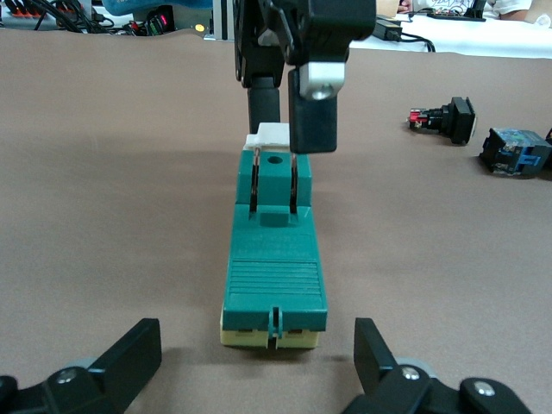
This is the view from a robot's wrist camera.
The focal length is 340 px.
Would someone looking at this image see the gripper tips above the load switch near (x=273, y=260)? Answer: no
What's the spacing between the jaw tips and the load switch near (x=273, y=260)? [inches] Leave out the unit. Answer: 1.6
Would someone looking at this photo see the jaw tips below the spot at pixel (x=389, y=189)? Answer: yes
